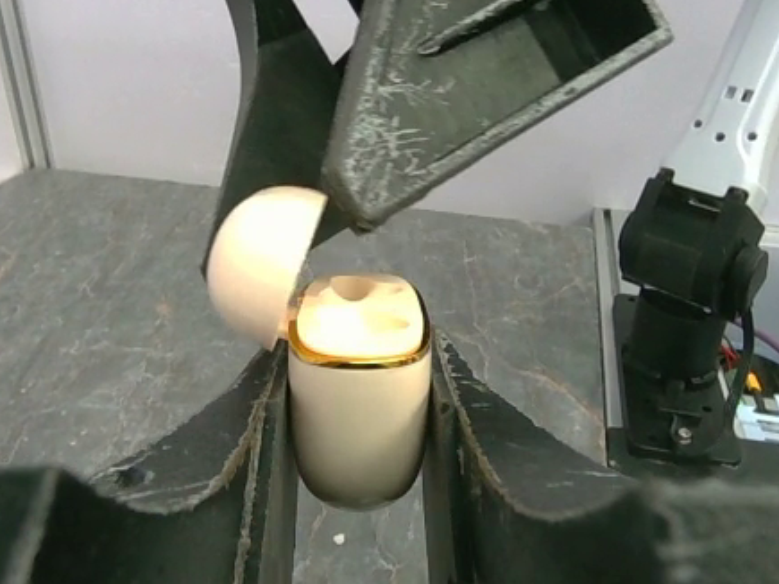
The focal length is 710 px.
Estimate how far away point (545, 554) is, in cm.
4.7
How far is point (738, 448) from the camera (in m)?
0.454
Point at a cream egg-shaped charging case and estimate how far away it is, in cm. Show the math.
Pixel: (357, 330)
Edge pixels: (260, 192), (411, 485)
Size in the image = √((411 - 260)² + (485 - 192)²) = 330 px
Actual size ≈ 5.6 cm
Depth = focal length · actual size / size in the image = 710 · 5.6 / 330 = 12.0 cm
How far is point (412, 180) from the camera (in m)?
0.128
